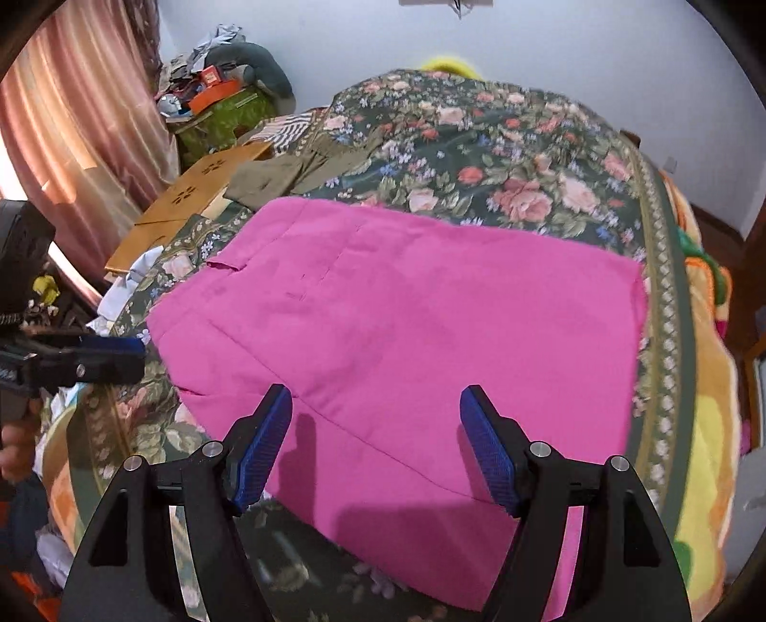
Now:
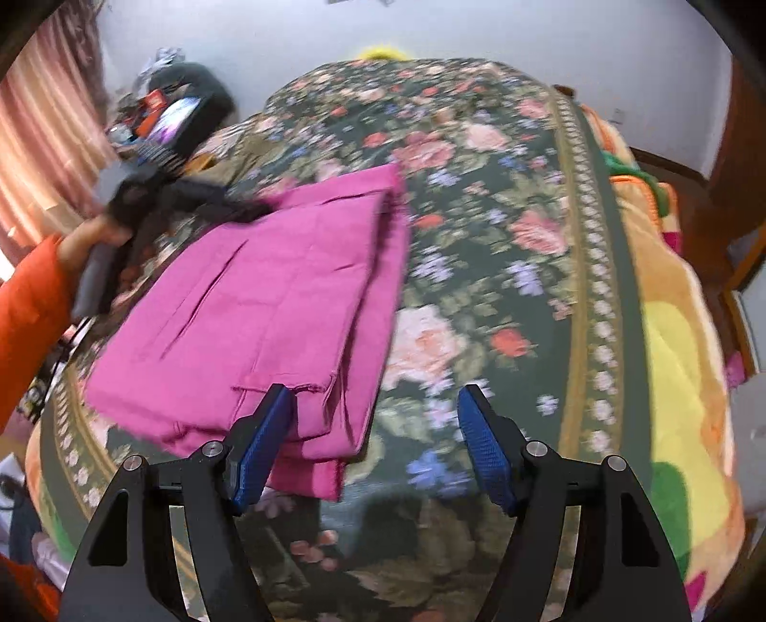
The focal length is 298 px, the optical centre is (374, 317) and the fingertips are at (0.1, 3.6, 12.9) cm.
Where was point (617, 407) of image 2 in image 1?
[662, 496]
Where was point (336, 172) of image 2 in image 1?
[429, 204]
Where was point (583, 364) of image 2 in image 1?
[646, 457]
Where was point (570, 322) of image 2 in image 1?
[643, 418]
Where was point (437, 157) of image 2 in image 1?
[535, 210]
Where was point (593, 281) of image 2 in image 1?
[664, 375]
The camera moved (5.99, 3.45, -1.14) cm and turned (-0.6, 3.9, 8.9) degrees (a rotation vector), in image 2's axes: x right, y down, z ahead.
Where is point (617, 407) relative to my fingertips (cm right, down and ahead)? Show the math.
Match in image 1: (662, 496)
Lens distortion: too large to triangulate
Depth by eye ≈ 11.7 cm
Right of the camera ≈ 13.4 cm
Down from the camera ≈ 5.0 cm
Offset = (right, down, depth) - fingertips = (13.4, 5.0, 11.7) - (0.1, 3.6, 12.9) = (13.3, 1.4, -1.2) cm
Between the fingers? no
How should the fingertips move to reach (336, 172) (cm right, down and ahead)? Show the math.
Match in image 1: (429, 204)
Lens distortion: too large to triangulate
Depth by eye ≈ 29.1 cm
Right of the camera ≈ -4.0 cm
Down from the camera ≈ -15.6 cm
Offset = (right, down, depth) - fingertips = (-4.0, -15.6, 29.1) - (0.1, 3.6, 12.9) = (-4.1, -19.2, 16.2) cm
Between the fingers? no
